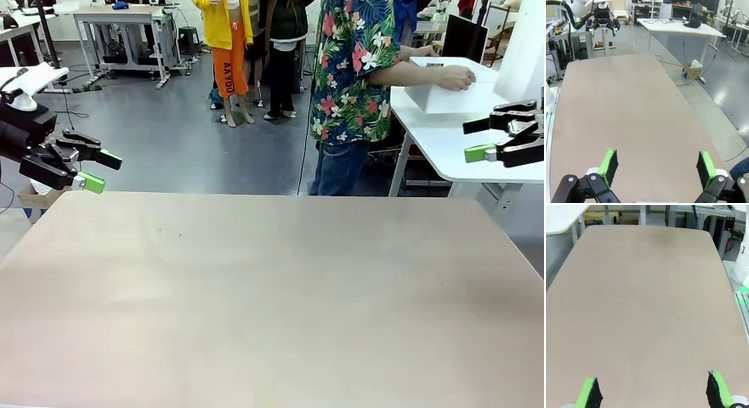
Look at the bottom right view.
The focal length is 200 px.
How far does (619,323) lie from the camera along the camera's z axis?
51.7cm

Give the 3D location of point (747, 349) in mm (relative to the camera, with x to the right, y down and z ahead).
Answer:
(263, 108, 469)

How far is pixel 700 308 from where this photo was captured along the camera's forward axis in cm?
56.3

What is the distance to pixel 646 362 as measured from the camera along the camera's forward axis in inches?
17.28

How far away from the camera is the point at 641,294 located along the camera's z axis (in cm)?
59.8

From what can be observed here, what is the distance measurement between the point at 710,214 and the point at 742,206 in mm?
386

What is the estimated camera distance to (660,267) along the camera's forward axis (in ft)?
2.294

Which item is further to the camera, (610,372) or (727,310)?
(727,310)

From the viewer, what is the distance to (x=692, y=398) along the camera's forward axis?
0.380 m

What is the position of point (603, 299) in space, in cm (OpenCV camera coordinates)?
(-13.1, -2.3, 58.0)

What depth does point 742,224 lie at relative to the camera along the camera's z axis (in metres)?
3.460

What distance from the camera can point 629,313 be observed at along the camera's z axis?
0.543 metres

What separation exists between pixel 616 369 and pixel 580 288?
31.1cm

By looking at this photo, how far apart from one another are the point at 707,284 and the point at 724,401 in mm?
583

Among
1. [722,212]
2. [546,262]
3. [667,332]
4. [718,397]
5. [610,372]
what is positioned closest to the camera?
[718,397]

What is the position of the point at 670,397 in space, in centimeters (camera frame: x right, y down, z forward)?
(4.9, 19.0, 38.2)

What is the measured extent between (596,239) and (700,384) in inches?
29.13

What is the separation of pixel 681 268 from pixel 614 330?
13.79 inches

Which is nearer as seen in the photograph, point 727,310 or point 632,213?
point 727,310

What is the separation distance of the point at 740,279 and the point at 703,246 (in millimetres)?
228

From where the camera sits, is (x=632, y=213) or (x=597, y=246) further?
(x=632, y=213)

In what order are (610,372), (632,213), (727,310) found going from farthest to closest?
(632,213)
(727,310)
(610,372)

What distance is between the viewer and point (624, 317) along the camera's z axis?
0.533m
